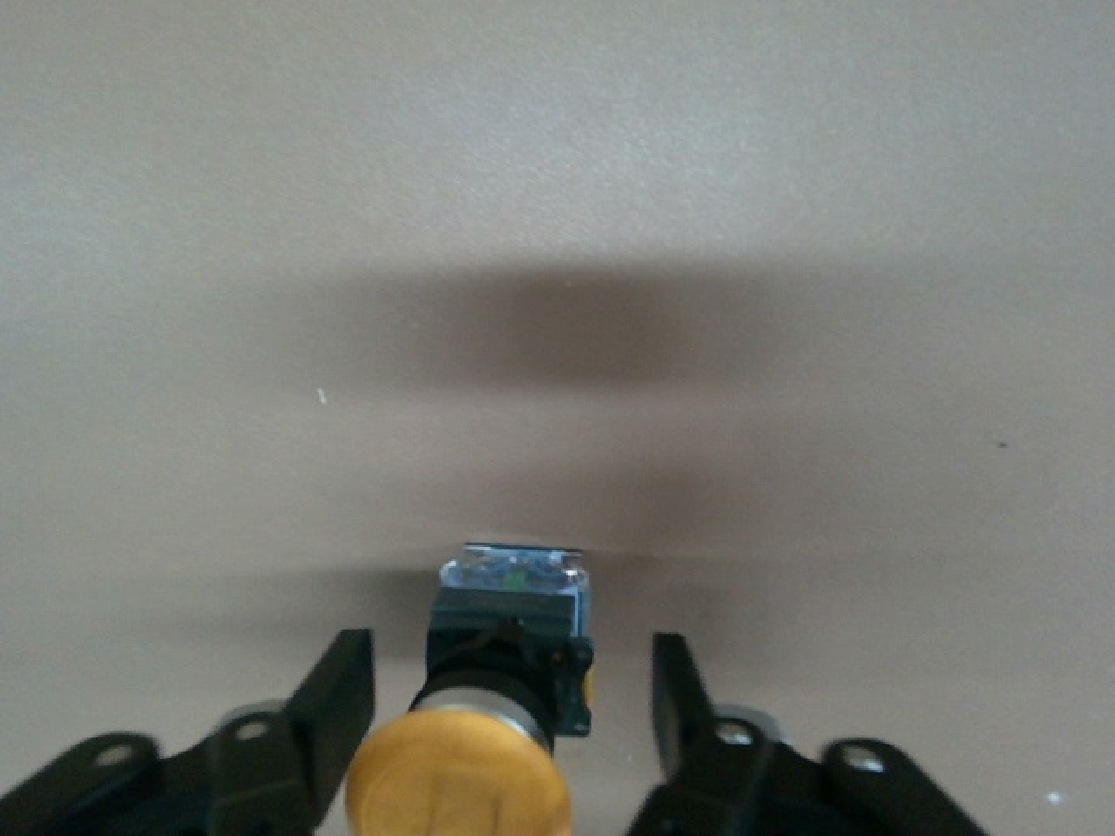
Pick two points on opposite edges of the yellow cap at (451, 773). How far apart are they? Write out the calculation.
Physical size ≈ 3.4 cm
Edge pixels: (349, 773), (560, 773)
Size in pixels = 560 - 349 = 211 px
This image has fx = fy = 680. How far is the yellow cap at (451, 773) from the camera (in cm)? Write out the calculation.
Distance from the camera = focal length * physical size / size in pixels = 680 * 3.4 / 211 = 11.0 cm
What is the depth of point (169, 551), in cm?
19.0
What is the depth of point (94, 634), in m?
0.199
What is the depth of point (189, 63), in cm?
15.8
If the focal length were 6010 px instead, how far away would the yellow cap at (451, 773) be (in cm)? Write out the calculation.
Distance from the camera = focal length * physical size / size in pixels = 6010 * 3.4 / 211 = 96.8 cm
